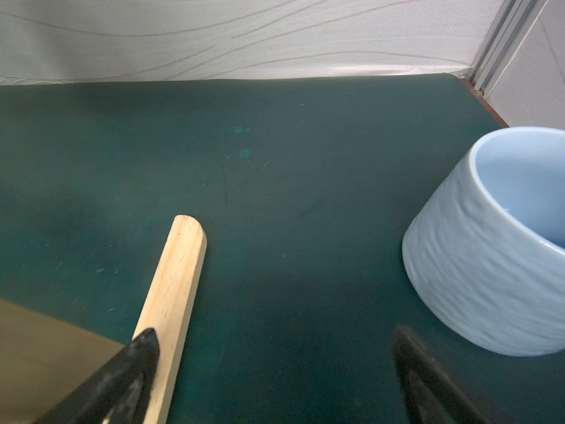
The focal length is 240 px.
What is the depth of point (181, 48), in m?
0.388
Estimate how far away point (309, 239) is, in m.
0.209
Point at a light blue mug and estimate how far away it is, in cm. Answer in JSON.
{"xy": [512, 238], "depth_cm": 10.9}
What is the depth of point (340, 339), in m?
0.161
